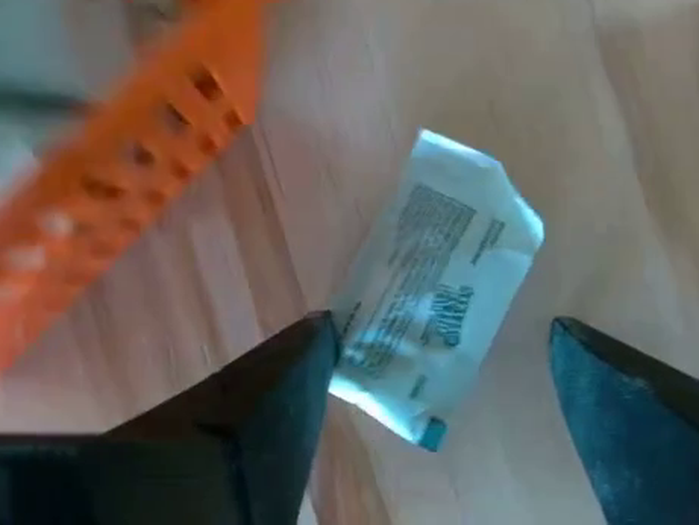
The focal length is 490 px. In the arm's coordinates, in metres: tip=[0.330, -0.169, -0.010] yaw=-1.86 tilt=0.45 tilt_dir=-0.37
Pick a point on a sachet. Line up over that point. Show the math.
Sachet: pixel (431, 282)
Where the gripper would land: (449, 342)
Offset right in the image ≈ -0.005 m
Offset up in the image ≈ 0.013 m
Image right, in the arm's axes = (cos(yaw), sin(yaw)) = (cos(-1.86), sin(-1.86)) = (-0.285, -0.958)
Image up, in the arm's axes = (-sin(yaw), cos(yaw)) = (0.958, -0.285)
Move = offset right * image right + offset up * image up = -0.005 * (-0.285, -0.958) + 0.013 * (0.958, -0.285) = (0.014, 0.001) m
New position = tip + move = (0.330, -0.169) + (0.014, 0.001) = (0.344, -0.168) m
Distance to move = sqrt(0.014^2 + 0.001^2) = 0.014 m
Lined up to begin with (within 0.02 m)? 0.014 < 0.02, so yes
